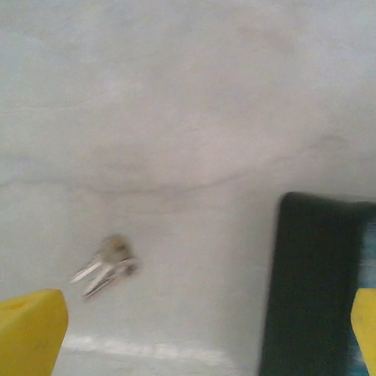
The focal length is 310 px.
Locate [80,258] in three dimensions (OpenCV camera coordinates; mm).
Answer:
(-66, 44, 195)

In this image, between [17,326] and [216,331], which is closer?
[17,326]

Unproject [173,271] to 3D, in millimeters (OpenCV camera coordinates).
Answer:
(-9, 56, 208)

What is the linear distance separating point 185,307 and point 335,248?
11.1 centimetres

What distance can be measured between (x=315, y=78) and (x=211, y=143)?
0.301ft

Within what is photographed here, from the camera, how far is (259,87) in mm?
208

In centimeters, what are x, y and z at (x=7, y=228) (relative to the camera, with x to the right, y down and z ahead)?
(-10.5, 2.4, 18.5)

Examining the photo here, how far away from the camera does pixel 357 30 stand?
8.63 inches

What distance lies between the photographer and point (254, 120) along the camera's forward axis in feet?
0.687

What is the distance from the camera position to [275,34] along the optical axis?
8.13 inches

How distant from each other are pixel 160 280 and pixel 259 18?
0.618 ft

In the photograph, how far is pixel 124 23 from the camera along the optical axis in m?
0.187

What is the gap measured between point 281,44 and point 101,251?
7.24 inches

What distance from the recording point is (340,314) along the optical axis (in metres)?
0.141

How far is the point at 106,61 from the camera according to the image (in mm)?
187

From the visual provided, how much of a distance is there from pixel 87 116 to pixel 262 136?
4.51 inches

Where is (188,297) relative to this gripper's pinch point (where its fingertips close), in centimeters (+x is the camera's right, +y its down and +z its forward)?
(-0.6, 4.0, 11.9)

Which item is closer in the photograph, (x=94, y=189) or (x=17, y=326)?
(x=17, y=326)

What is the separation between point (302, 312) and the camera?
6.77 inches

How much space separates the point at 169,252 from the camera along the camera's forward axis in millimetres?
206

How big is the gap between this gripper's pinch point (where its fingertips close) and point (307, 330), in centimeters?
10.4

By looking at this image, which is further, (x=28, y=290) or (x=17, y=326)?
(x=28, y=290)

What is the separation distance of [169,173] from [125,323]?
103 mm

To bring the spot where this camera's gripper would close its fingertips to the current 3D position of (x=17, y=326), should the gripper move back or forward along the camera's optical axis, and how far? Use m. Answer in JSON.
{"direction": "back", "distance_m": 0.020}

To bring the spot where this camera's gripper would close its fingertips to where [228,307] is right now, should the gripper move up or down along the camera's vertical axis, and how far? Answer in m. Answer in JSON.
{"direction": "down", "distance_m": 0.050}
